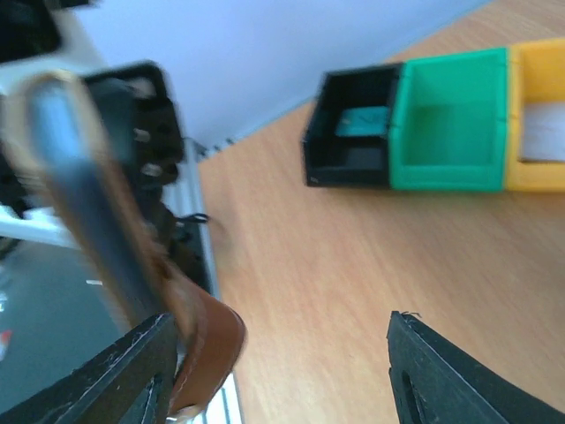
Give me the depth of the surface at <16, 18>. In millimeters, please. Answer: Somewhere near 132 mm.
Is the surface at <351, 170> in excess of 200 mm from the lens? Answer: yes
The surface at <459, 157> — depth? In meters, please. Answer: About 0.447 m.
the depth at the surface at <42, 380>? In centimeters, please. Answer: The surface at <42, 380> sits about 52.9 cm away.
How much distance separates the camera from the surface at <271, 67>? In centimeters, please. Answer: Maybe 66.1 cm.
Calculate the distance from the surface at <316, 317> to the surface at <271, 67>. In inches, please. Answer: approx 18.7 in
